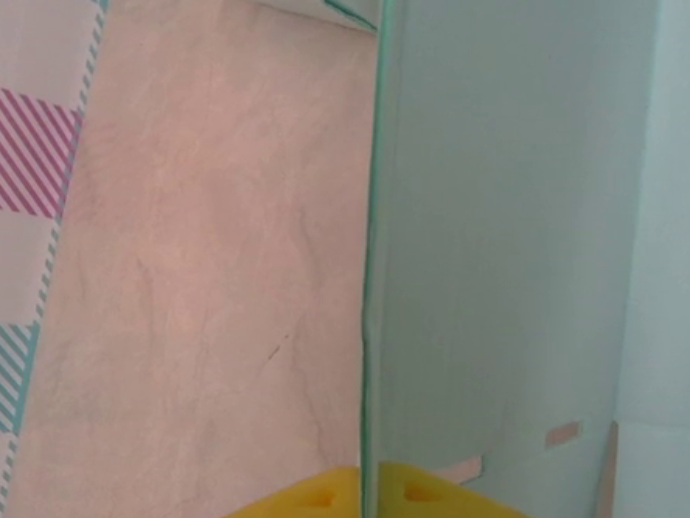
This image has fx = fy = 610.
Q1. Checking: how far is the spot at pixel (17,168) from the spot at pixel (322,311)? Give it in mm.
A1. Approximately 320 mm

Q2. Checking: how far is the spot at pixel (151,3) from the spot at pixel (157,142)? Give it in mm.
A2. Approximately 104 mm

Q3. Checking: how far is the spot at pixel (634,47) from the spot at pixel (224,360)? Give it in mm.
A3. Approximately 231 mm

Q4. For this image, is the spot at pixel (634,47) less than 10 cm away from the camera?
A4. No

